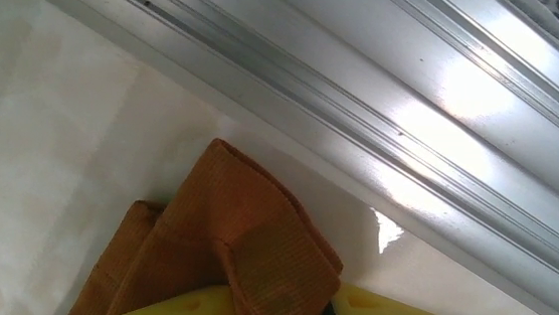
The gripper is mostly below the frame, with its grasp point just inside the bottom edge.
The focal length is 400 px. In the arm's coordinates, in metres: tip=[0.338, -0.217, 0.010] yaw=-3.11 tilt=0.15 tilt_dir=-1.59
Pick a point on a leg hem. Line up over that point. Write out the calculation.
Leg hem: pixel (260, 239)
Spot straight below the gripper: (274, 301)
Offset right in the image ~ -0.002 m
Offset up in the image ~ 0.020 m
Image right, in the arm's axes = (cos(yaw), sin(yaw)) = (cos(-3.11), sin(-3.11)) = (-1.000, -0.032)
Image up, in the arm's axes = (-sin(yaw), cos(yaw)) = (0.032, -1.000)
Move = offset right * image right + offset up * image up = -0.002 * (-1.000, -0.032) + 0.020 * (0.032, -1.000) = (0.003, -0.020) m
New position = tip + move = (0.338, -0.217) + (0.003, -0.020) = (0.341, -0.237) m
Length of the move = sqrt(0.003**2 + (-0.020)**2) = 0.02022 m
Lined up before moving (within 0.02 m)? 0.02022 >= 0.02, so no
